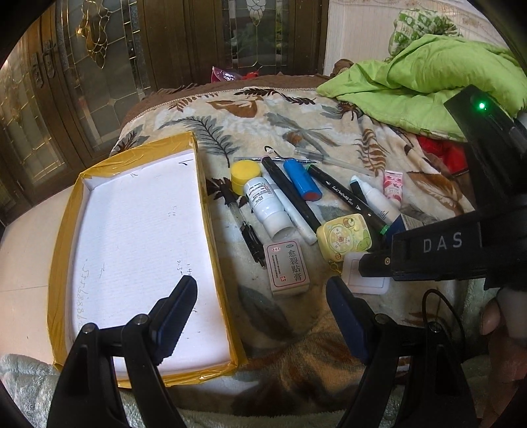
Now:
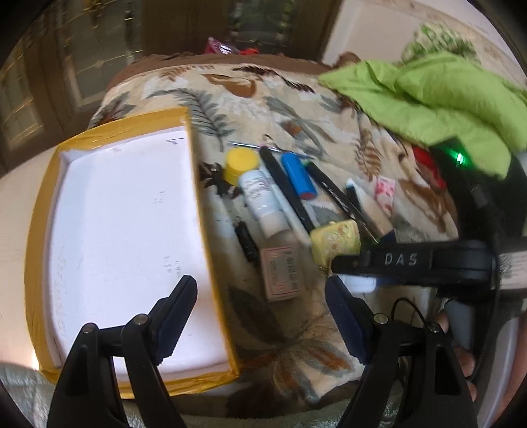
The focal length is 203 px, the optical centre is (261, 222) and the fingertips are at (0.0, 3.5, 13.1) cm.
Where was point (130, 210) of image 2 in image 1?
[147, 224]
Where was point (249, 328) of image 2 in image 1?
[259, 326]
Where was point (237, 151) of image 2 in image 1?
[241, 164]
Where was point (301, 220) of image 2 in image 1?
[304, 218]
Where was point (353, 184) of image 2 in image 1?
[357, 180]
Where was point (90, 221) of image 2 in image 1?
[111, 237]
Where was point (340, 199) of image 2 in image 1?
[345, 194]
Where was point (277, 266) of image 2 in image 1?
[279, 259]
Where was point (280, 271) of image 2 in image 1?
[282, 263]
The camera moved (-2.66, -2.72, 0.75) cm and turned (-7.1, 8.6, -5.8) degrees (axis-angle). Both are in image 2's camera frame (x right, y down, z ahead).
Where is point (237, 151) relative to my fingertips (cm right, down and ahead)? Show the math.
In image 1: (241, 164)
Lens distortion: small
Corrected for the turn = (241, 164) rotated by (7.1, -8.6, 5.8) degrees = (216, 130)
Disparity in x = 216 - 237 = -21 px
Pixels from centre = 216 - 261 = -45 px
Depth = (focal length * move right - pixels from centre * move ahead) / disparity = (203 * (-2.66) - (-45) * 0.75) / (-21) = (-539.98 - (-33.75)) / (-21) = -506.23 / (-21) = 24.1 cm
Right of the camera: about -3.0 cm
Down from the camera: about -8.7 cm
Offset = (right, down, depth) - fingertips = (-3.0, -8.7, 24.1) - (0.0, 3.5, 13.1) = (-3.0, -12.2, 11.0) cm
If I closed now, would that point be between the fingertips? no
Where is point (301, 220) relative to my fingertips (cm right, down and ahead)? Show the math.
In image 1: (304, 218)
Lens distortion: small
Corrected for the turn = (304, 218) rotated by (7.1, -8.6, 5.8) degrees = (275, 196)
Disparity in x = 275 - 301 = -26 px
Pixels from centre = 275 - 261 = 14 px
Depth = (focal length * move right - pixels from centre * move ahead) / disparity = (203 * (-2.66) - 14 * 0.75) / (-26) = (-539.98 - 10.5) / (-26) = -550.48 / (-26) = 21.2 cm
Right of the camera = (x - centre x) * depth / focal length = (301 - 261) * 21.2 / 203 = 4.2 cm
Down from the camera = (y - centre y) * depth / focal length = (220 - 222) * 21.2 / 203 = -0.2 cm
Offset = (right, down, depth) - fingertips = (4.2, -0.2, 21.2) - (0.0, 3.5, 13.1) = (4.2, -3.7, 8.1) cm
If I closed now, would that point be between the fingertips? no
